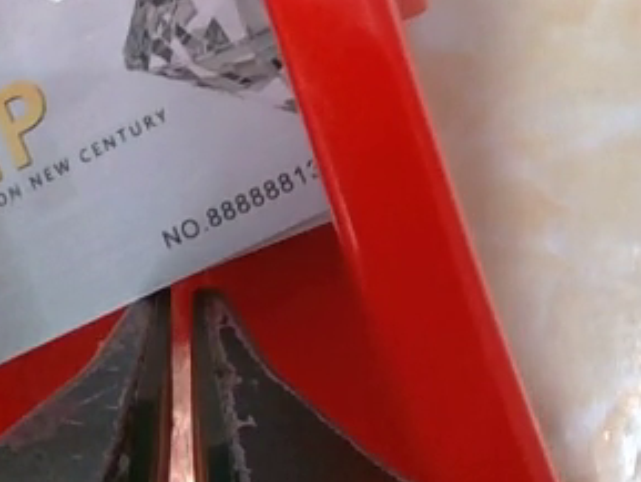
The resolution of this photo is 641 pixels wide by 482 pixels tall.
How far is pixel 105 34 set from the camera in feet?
0.438

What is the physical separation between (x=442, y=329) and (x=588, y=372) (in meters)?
0.081

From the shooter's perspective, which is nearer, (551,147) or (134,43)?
(134,43)

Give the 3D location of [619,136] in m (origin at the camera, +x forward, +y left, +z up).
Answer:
(0.152, -0.045, 0.016)

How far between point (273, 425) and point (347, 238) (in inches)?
0.86

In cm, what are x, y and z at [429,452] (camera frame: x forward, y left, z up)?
(8.4, -0.9, -1.8)

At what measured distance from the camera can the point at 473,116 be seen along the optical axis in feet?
0.509

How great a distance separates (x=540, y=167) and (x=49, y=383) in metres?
0.087

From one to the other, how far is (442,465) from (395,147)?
0.027 metres

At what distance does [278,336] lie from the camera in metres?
0.155

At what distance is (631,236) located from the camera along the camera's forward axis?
0.153 meters

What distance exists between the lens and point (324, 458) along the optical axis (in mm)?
86

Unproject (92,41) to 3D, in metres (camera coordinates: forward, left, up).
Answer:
(0.134, 0.033, 0.029)

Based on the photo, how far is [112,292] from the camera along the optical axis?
0.456 ft

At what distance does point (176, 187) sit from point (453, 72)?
0.050m

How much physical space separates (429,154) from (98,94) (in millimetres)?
69

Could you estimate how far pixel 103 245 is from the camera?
138mm

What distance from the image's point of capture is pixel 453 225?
8.2 cm

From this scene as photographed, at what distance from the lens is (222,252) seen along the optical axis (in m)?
0.136
